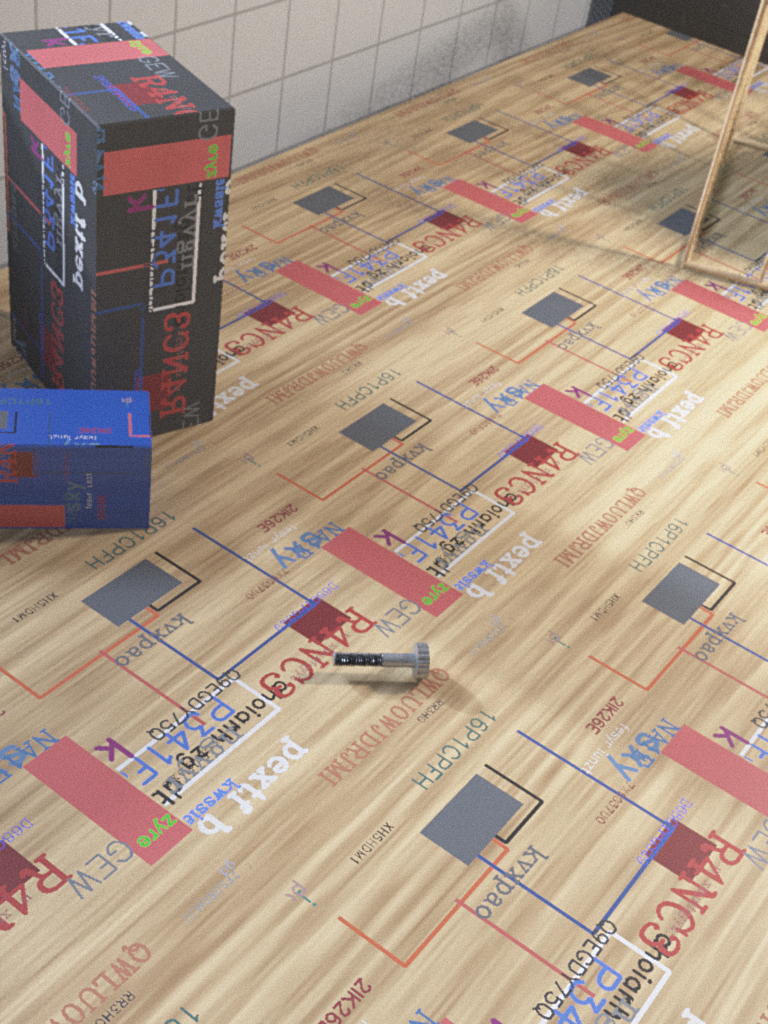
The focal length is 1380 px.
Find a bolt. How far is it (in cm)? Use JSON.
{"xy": [389, 660], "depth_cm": 54.4}
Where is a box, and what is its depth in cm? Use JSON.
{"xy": [115, 216], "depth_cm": 56.6}
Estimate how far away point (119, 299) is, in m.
0.592
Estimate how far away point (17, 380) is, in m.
0.671
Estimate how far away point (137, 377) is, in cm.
62.3
